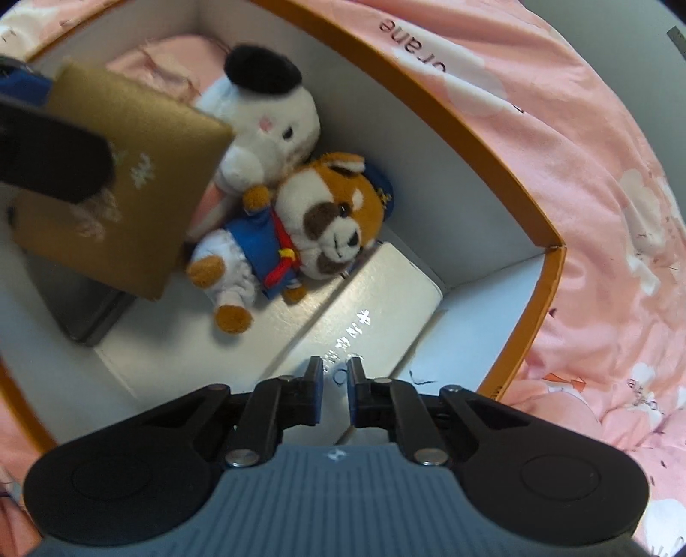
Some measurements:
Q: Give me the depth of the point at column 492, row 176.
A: about 147 millimetres
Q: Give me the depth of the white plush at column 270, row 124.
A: about 148 millimetres
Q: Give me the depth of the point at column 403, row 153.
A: about 175 millimetres
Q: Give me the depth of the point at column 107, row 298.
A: about 140 millimetres
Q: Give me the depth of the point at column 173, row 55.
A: about 155 millimetres
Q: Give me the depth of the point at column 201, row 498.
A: about 41 millimetres
